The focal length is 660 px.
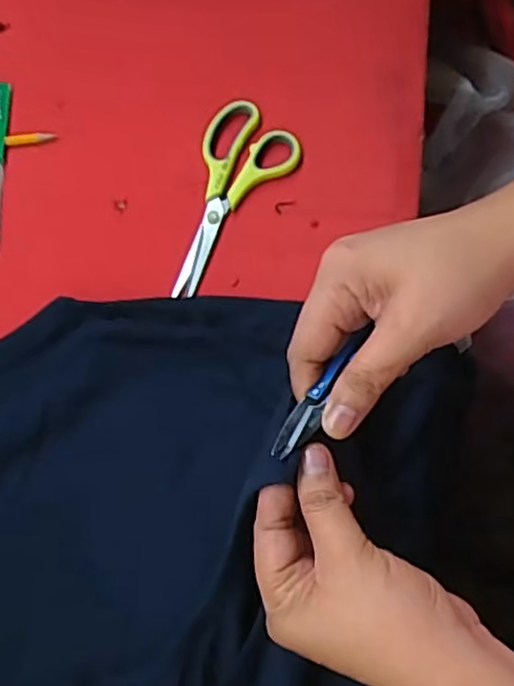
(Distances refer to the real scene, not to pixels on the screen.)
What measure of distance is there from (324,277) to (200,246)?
277mm

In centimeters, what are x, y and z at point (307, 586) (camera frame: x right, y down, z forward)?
(2.3, 11.5, 29.3)

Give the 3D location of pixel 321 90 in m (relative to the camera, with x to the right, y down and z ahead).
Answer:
(0.060, -0.214, 0.630)

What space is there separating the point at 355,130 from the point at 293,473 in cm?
39.9

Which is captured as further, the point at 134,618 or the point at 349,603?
the point at 134,618

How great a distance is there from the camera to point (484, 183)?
888 millimetres

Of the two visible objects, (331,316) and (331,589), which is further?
(331,316)

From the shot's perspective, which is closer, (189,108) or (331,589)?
(331,589)

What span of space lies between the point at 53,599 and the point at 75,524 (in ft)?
0.19

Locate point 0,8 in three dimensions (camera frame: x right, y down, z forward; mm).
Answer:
(-228, -292, 690)

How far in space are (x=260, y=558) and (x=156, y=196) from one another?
39.4 centimetres

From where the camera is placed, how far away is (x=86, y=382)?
528 millimetres

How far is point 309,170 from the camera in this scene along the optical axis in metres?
0.60

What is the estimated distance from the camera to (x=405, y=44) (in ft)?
2.10

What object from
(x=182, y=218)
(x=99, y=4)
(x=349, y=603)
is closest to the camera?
(x=349, y=603)

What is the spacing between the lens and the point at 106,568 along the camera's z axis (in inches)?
19.34

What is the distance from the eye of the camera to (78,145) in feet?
2.07

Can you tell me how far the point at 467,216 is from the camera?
1.037ft

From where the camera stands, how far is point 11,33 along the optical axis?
681mm

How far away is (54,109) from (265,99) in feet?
0.62

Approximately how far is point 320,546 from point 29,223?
43.1 centimetres

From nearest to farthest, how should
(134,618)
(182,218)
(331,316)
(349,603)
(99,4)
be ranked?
(349,603) → (331,316) → (134,618) → (182,218) → (99,4)

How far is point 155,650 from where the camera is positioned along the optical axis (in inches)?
18.06
